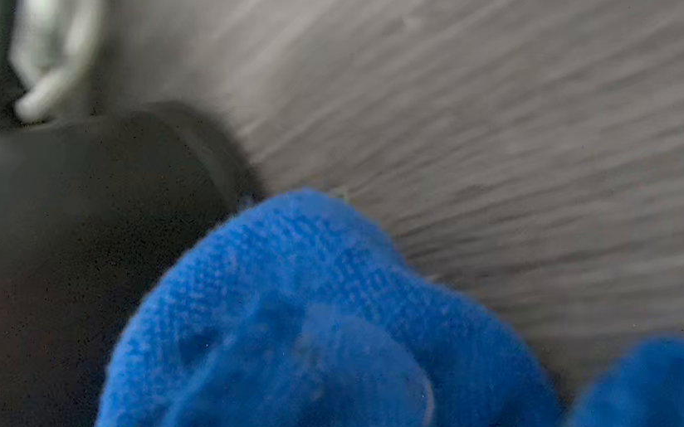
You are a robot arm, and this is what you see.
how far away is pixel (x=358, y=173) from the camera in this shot 101 mm
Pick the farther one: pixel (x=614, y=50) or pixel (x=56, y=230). pixel (x=56, y=230)
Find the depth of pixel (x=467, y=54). 80 mm
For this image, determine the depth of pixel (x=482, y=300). 88 mm
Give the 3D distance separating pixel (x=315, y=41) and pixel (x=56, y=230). 54 mm
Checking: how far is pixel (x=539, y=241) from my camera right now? 79 mm
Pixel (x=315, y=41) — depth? 101 mm
